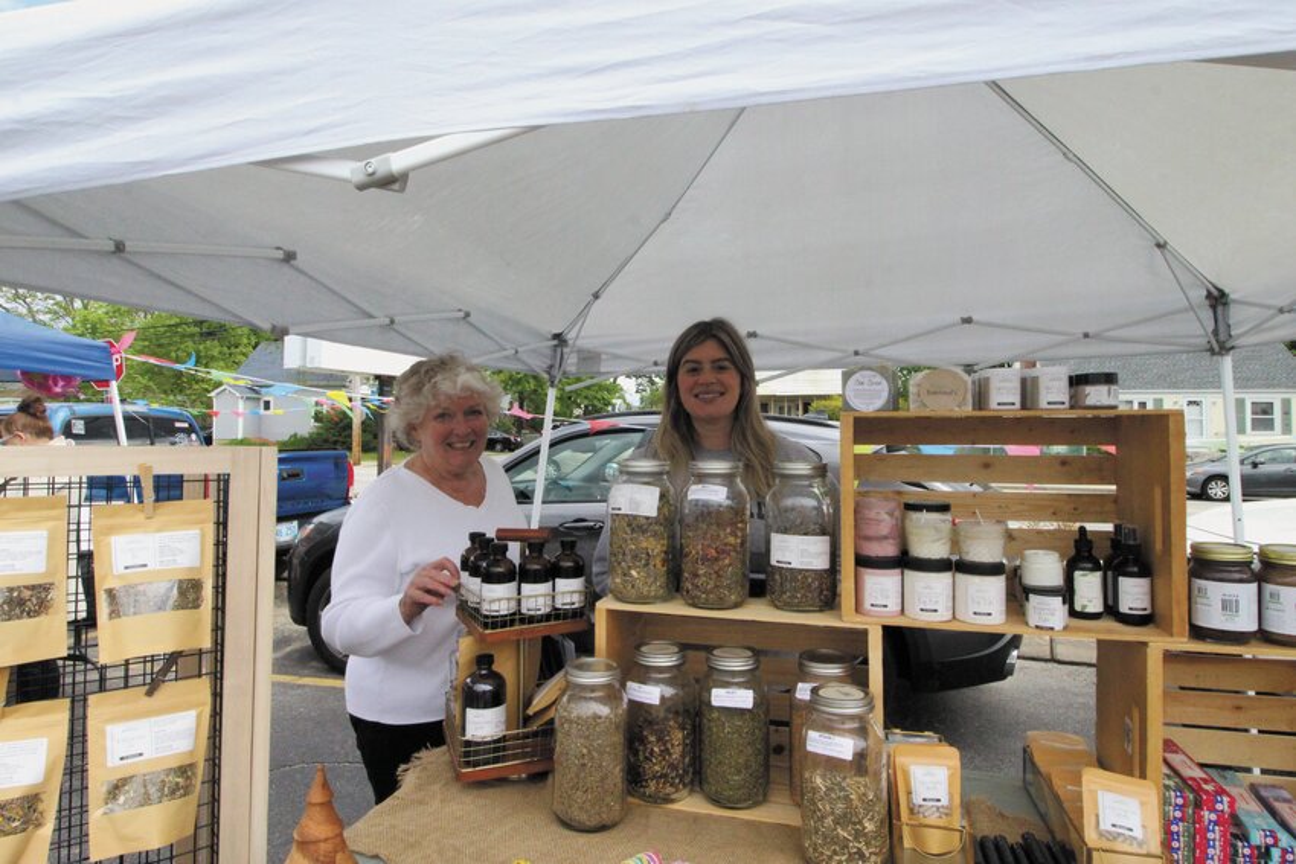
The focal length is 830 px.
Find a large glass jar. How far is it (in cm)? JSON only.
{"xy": [590, 747], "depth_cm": 114.6}
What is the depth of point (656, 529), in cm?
124.7
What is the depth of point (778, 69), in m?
0.816
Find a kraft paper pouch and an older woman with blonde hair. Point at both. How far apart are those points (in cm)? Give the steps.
Kraft paper pouch: pixel (153, 579), depth ≈ 101.1 cm
Older woman with blonde hair: pixel (413, 561), depth ≈ 157.4 cm
Offset across the image ≈ 17.1 cm
Depth offset = 157.4 - 101.1 = 56.3 cm
Total distance = sqrt(offset across the image^2 + depth offset^2) = sqrt(17.1^2 + 56.3^2) = 58.8 cm
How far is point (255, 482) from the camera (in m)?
1.104
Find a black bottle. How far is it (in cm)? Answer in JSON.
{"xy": [484, 715], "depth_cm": 122.6}
